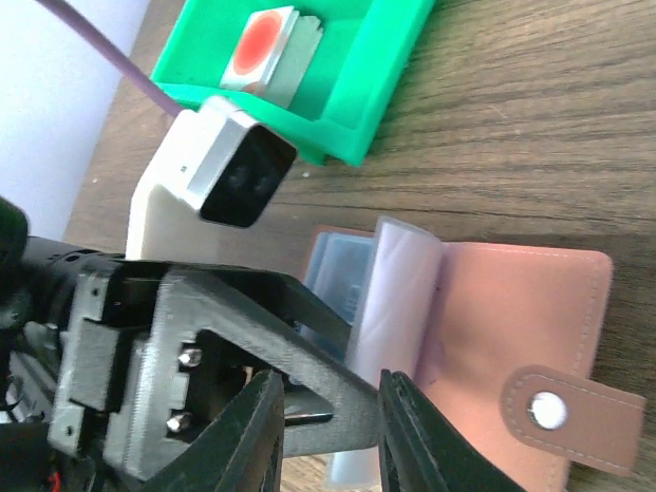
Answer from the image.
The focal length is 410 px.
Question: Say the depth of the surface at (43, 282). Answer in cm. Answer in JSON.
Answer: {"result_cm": 17}

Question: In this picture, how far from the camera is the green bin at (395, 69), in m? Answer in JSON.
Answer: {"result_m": 0.21}

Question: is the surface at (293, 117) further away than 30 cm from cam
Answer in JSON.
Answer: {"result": false}

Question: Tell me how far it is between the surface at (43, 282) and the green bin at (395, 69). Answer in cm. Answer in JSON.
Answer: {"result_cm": 19}

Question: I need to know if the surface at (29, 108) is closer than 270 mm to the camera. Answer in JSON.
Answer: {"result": false}

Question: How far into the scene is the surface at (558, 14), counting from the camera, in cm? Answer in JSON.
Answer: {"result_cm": 19}

